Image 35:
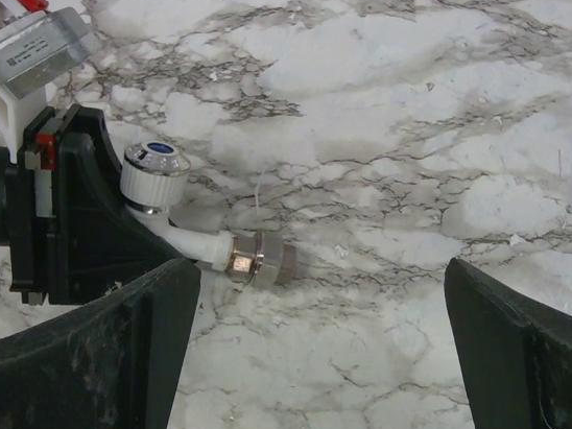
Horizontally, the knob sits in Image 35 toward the left.
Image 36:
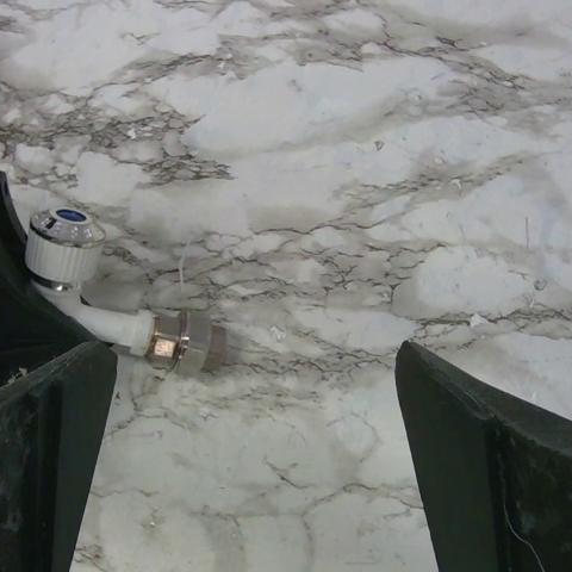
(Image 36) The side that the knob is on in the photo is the left.
